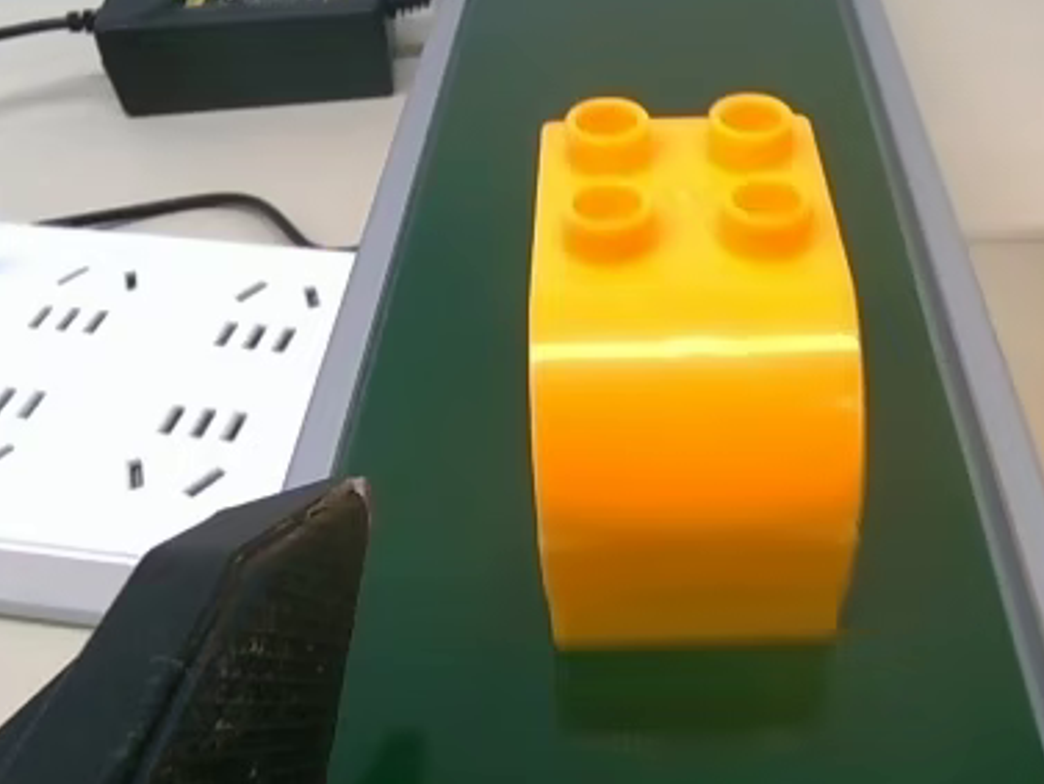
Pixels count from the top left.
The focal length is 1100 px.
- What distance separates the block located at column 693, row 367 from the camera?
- 10.6 cm
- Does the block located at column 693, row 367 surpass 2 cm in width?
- Yes
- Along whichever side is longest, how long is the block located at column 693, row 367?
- 6.3 cm
